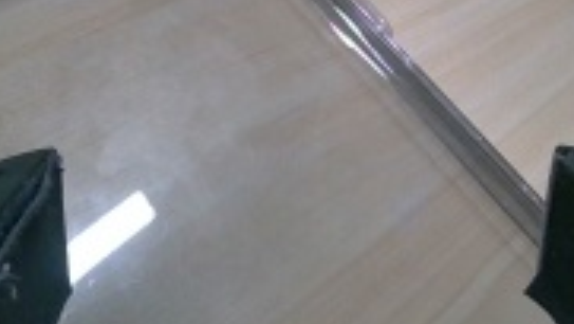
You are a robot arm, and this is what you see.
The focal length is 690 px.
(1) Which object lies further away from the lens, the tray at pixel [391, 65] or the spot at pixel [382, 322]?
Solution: tray at pixel [391, 65]
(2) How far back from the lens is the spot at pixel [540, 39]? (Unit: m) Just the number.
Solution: 0.234
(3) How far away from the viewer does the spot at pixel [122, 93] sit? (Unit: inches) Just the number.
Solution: 6.3
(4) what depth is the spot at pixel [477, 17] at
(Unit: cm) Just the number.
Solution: 22.7
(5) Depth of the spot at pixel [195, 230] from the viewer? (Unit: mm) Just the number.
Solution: 151
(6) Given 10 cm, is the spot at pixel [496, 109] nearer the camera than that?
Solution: nope
